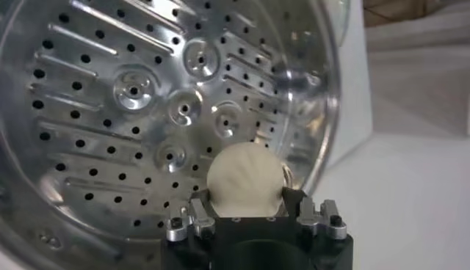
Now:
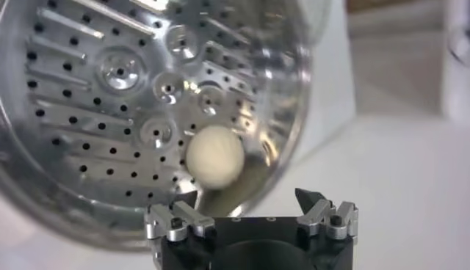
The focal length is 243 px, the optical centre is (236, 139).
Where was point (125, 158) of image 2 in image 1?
[134, 185]
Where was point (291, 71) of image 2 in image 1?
[317, 90]
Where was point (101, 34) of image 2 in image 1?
[115, 51]
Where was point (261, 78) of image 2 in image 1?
[283, 98]
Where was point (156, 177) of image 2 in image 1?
[167, 204]
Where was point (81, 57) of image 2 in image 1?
[92, 76]
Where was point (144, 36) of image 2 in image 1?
[160, 53]
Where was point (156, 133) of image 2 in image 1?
[170, 157]
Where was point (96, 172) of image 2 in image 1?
[103, 200]
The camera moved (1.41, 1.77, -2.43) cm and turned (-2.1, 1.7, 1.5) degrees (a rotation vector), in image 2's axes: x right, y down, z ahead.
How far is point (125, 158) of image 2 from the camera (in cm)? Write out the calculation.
Match in image 1: (134, 185)
Lens distortion: small
Corrected for the turn = (134, 185) rotated by (2.1, -1.7, -1.5) degrees = (127, 179)
Disparity in y = 179 − 158 = 21 px
Pixels from centre = 179 − 139 = 40 px
Depth = (focal length × move down − pixels from centre × move ahead) ÷ disparity = (243 × 1.77 − 40 × (-2.43)) ÷ 21 = (430.11 − (-97.2)) ÷ 21 = 527.31 ÷ 21 = 25.1 cm
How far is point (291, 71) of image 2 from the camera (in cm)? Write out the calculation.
Match in image 1: (317, 90)
Lens distortion: small
Corrected for the turn = (317, 90) rotated by (2.1, -1.7, -1.5) degrees = (308, 79)
Disparity in x = 308 − 291 = 17 px
Pixels from centre = 308 − 236 = 72 px
Depth = (focal length × move right − pixels from centre × move ahead) ÷ disparity = (243 × 1.41 − 72 × (-2.43)) ÷ 17 = (342.63 − (-174.96)) ÷ 17 = 517.59 ÷ 17 = 30.4 cm
